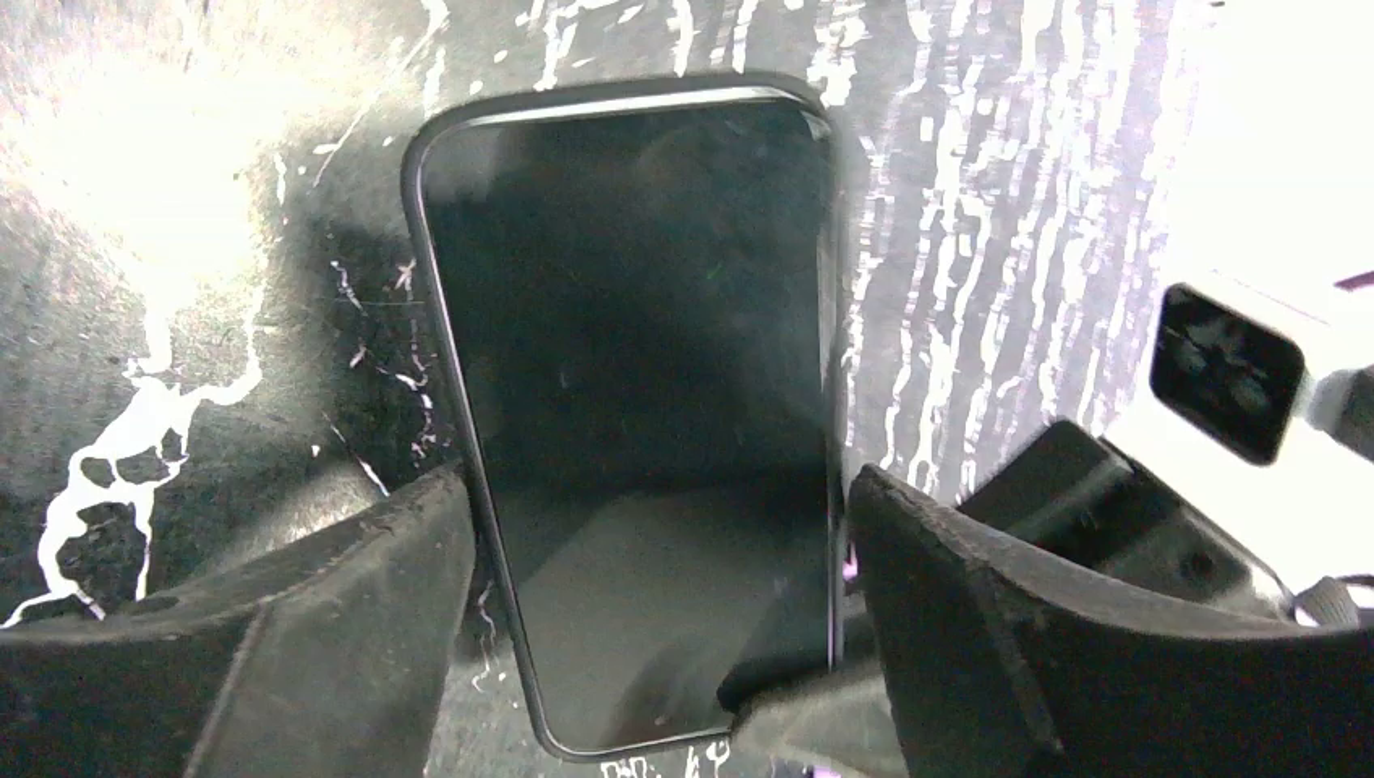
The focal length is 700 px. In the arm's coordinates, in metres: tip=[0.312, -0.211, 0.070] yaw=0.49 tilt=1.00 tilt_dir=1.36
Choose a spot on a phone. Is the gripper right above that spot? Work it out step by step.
Phone: pixel (648, 373)
Where the gripper would land: (663, 479)
Offset right in the image ~ -0.015 m
Offset up in the image ~ 0.026 m
Image right, in the arm's axes = (cos(yaw), sin(yaw)) = (cos(0.49), sin(0.49)) = (0.882, 0.471)
Image up, in the arm's axes = (-sin(yaw), cos(yaw)) = (-0.471, 0.882)
Move = offset right * image right + offset up * image up = -0.015 * (0.882, 0.471) + 0.026 * (-0.471, 0.882) = (-0.025, 0.016) m
Goal = tip + move = (0.312, -0.211) + (-0.025, 0.016) = (0.287, -0.195) m
Distance to move = sqrt((-0.025)**2 + 0.016**2) = 0.030 m
Lined up (within 0.02 m)? 0.030 >= 0.02, so no
